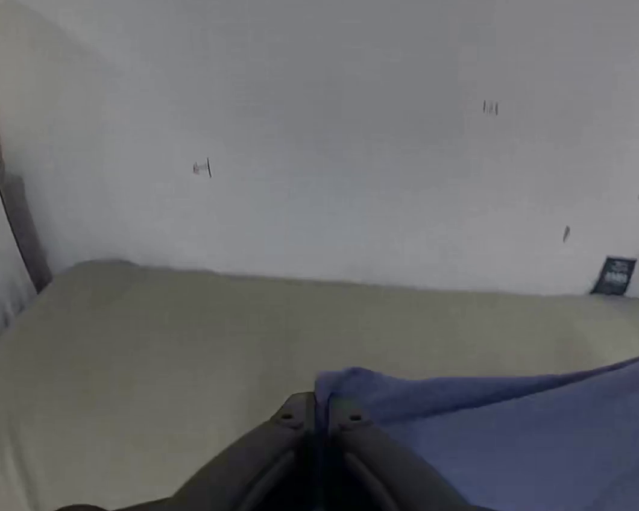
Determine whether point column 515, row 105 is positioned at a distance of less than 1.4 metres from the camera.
Yes
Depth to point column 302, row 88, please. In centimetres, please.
65.3 centimetres, roughly.
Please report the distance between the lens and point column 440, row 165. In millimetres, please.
Its depth is about 725 millimetres.
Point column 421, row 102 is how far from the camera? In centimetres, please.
About 65.5 centimetres from the camera.
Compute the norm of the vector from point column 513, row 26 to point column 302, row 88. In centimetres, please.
~48.1 centimetres
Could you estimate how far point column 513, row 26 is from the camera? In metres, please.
Somewhere near 0.546 metres.
